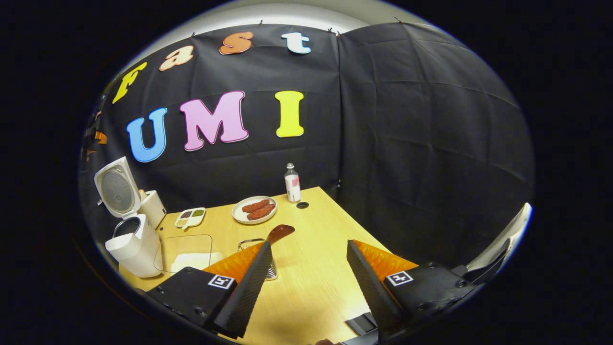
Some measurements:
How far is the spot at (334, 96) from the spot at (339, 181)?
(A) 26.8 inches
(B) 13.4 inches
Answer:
A
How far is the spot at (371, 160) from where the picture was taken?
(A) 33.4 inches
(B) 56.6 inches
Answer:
A
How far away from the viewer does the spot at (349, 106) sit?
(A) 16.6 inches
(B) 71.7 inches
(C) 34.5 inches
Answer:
C
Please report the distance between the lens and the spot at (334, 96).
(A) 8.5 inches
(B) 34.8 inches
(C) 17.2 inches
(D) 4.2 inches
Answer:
B
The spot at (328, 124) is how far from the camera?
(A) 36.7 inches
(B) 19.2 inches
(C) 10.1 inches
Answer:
A
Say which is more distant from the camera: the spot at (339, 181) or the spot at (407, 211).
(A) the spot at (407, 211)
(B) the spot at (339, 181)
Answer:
B
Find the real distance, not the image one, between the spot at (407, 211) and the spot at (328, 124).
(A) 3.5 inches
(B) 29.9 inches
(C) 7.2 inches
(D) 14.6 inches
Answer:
B
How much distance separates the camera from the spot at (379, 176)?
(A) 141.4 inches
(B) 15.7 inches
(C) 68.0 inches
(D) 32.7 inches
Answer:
D
